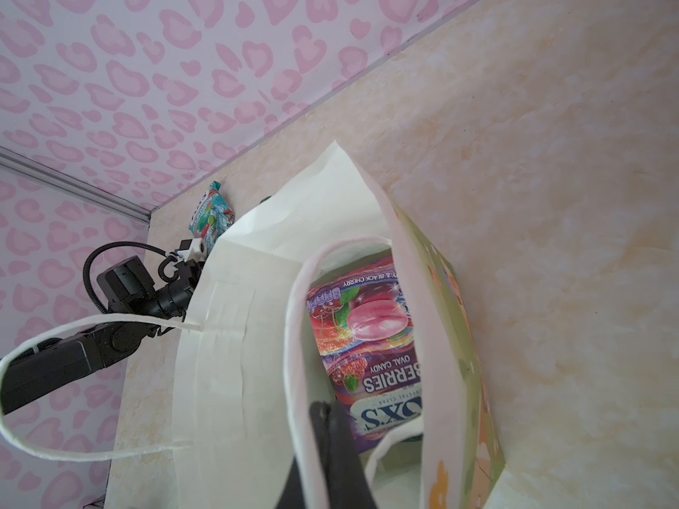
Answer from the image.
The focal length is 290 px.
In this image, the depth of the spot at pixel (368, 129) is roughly 51cm.
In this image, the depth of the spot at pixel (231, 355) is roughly 23cm.
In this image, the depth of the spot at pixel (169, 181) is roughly 80cm.
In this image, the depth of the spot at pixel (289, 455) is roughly 23cm.
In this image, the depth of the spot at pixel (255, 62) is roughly 54cm.
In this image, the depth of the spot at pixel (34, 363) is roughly 35cm.
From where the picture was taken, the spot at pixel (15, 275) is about 63cm away.
